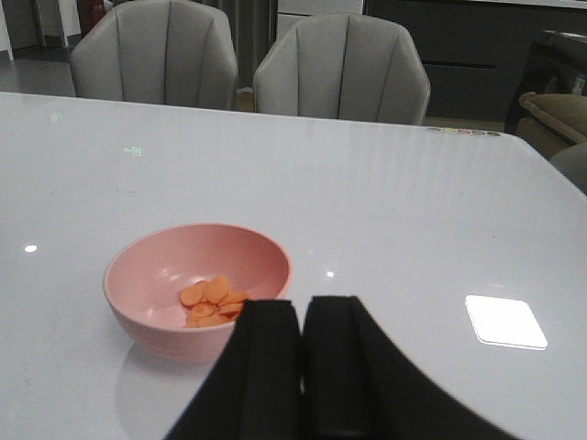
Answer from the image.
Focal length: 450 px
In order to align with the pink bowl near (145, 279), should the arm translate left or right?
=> Left.
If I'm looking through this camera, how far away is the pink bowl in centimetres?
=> 36.2 centimeters.
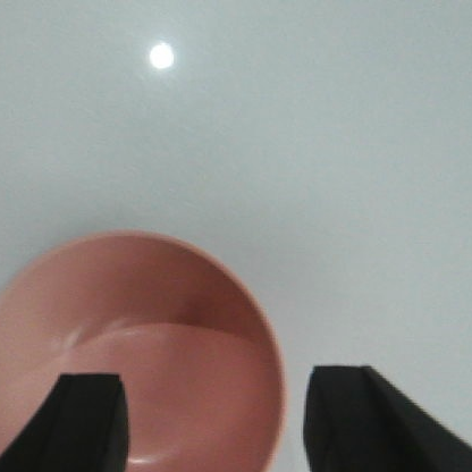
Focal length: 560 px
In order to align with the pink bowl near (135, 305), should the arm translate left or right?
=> Left.
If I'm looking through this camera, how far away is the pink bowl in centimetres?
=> 25.9 centimeters.
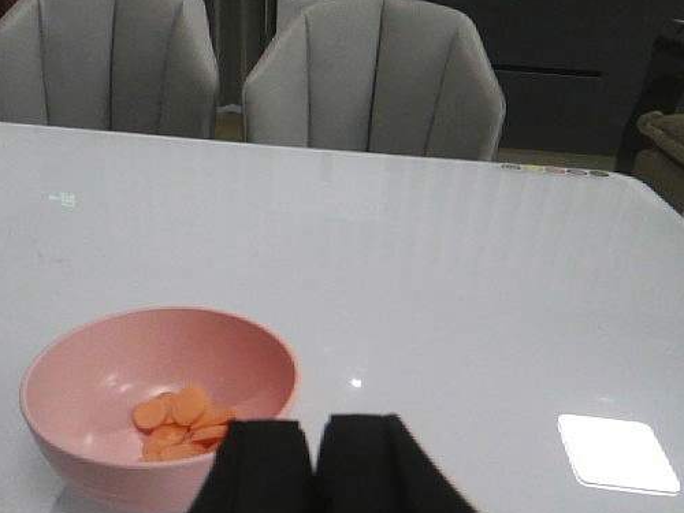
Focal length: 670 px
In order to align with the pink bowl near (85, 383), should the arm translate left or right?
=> Left.
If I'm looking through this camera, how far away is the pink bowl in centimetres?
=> 36.6 centimeters.
